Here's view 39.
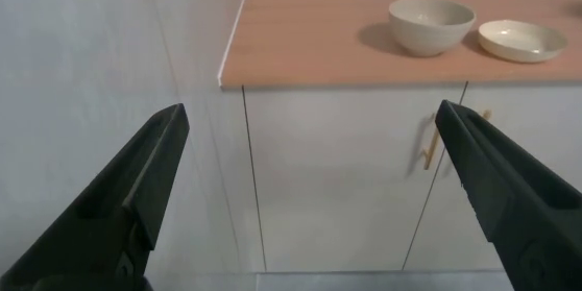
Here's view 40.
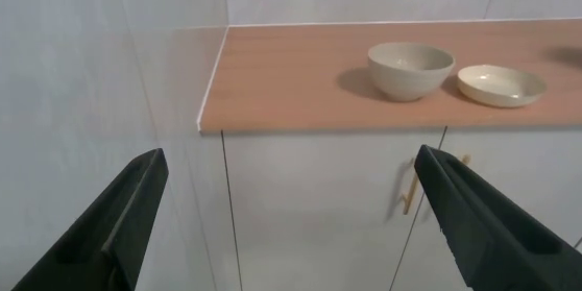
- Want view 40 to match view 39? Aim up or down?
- down
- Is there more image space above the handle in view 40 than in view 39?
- yes
